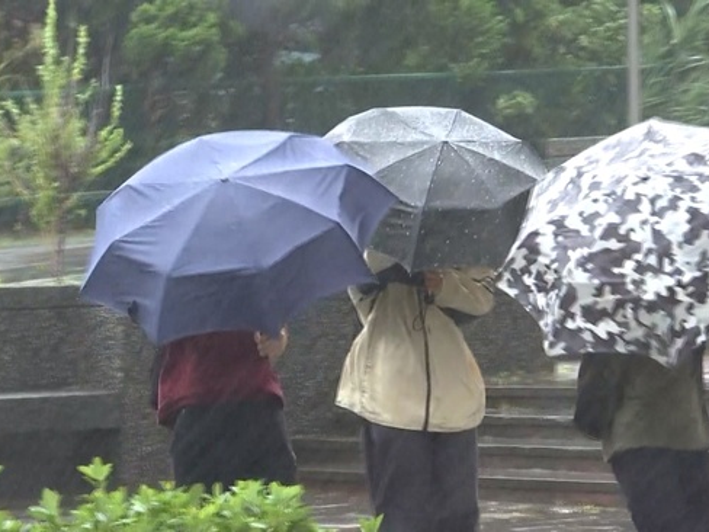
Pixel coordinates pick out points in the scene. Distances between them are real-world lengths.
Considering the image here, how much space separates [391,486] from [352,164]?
141cm

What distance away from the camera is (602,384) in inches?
477

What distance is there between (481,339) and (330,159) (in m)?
11.5

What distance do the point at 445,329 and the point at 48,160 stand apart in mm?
8484

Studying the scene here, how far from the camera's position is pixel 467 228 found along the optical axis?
12340 mm

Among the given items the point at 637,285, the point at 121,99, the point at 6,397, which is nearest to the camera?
the point at 637,285

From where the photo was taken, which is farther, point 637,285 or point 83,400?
point 83,400

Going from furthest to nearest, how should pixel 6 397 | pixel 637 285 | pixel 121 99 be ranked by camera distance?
pixel 121 99
pixel 6 397
pixel 637 285

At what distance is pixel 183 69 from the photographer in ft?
85.6

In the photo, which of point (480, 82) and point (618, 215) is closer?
point (618, 215)

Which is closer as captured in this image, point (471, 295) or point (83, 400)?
point (471, 295)

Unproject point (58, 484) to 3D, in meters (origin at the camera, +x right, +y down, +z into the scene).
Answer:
(-1.64, 1.21, 20.04)

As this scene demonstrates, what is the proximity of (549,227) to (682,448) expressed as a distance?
880 mm

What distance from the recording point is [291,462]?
12.4 m

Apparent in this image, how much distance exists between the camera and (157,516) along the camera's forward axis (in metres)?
8.73

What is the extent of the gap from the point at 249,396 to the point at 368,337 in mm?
861

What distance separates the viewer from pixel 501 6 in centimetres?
2804

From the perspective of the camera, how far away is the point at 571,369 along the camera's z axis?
23.7 meters

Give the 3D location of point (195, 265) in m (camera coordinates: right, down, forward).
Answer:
(-0.49, 0.00, 11.15)

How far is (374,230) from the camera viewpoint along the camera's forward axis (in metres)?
11.9

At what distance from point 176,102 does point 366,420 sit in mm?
13096

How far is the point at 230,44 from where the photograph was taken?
26.3 meters

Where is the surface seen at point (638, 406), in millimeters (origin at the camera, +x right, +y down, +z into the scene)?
(944, 466, 11967)
